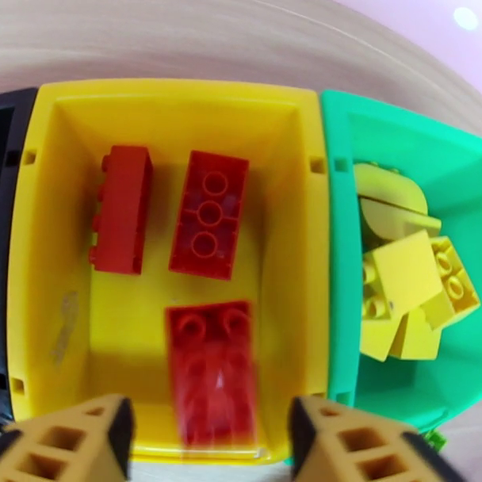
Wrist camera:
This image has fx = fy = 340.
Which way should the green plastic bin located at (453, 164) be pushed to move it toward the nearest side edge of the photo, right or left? Right.
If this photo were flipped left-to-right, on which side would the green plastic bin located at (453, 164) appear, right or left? Left.
